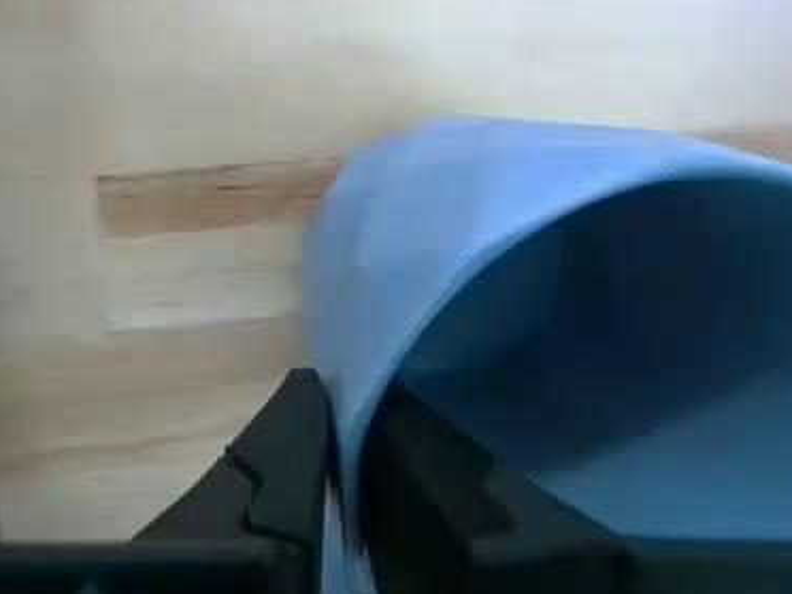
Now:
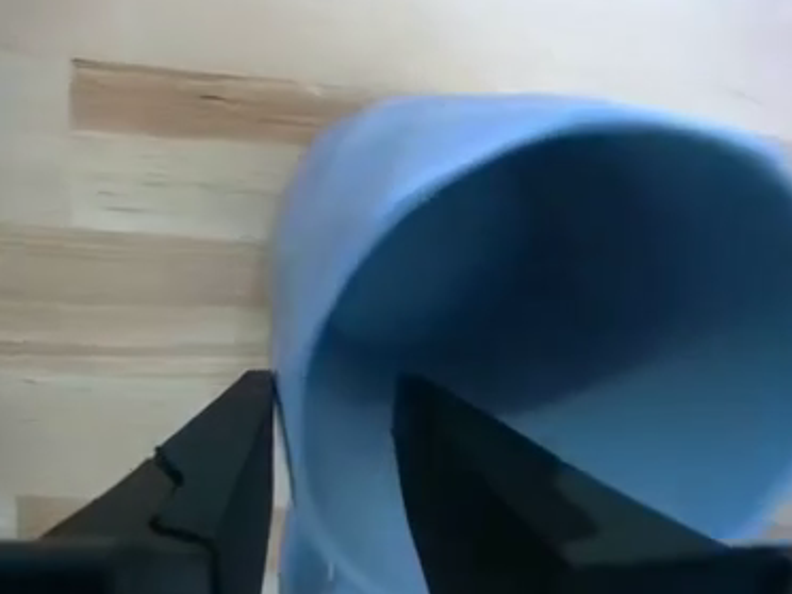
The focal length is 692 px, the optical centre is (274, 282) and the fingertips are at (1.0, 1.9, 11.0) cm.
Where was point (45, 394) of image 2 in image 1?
[119, 490]
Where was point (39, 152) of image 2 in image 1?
[77, 266]
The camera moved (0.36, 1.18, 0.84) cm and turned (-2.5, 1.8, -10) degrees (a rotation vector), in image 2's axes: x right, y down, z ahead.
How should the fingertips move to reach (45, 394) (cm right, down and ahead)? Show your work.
In image 1: (119, 490)
Lens distortion: small
With the camera's turn undone = (119, 490) rotated by (2.5, -1.8, 10) degrees = (67, 428)
Disparity in y = 428 - 394 = 34 px
Pixels from centre = 428 - 282 = 146 px
Depth = (focal length * move down - pixels from centre * move ahead) / disparity = (692 * 1.18 - 146 * 0.84) / 34 = (816.56 - 122.64) / 34 = 693.92 / 34 = 20.4 cm
Right of the camera = (x - centre x) * depth / focal length = (45 - 274) * 20.4 / 692 = -6.8 cm
Down from the camera = (y - centre y) * depth / focal length = (394 - 282) * 20.4 / 692 = 3.3 cm
From the fingertips = (right, down, depth) - fingertips = (-6.8, 3.3, 20.4) - (1.0, 1.9, 11.0) = (-7.8, 1.4, 9.4) cm
Would closing now pinch that exact spot? no
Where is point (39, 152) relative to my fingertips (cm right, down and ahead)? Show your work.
In image 1: (77, 266)
Lens distortion: small
With the camera's turn undone = (77, 266) rotated by (2.5, -1.8, 10) degrees = (61, 199)
Disparity in y = 199 - 152 = 47 px
Pixels from centre = 199 - 282 = -83 px
Depth = (focal length * move down - pixels from centre * move ahead) / disparity = (692 * 1.18 - (-83) * 0.84) / 47 = (816.56 - (-69.72)) / 47 = 886.28 / 47 = 18.9 cm
Right of the camera = (x - centre x) * depth / focal length = (39 - 274) * 18.9 / 692 = -6.4 cm
Down from the camera = (y - centre y) * depth / focal length = (152 - 282) * 18.9 / 692 = -3.6 cm
From the fingertips = (right, down, depth) - fingertips = (-6.4, -3.6, 18.9) - (1.0, 1.9, 11.0) = (-7.4, -5.5, 7.9) cm
Would closing now pinch that exact spot? no
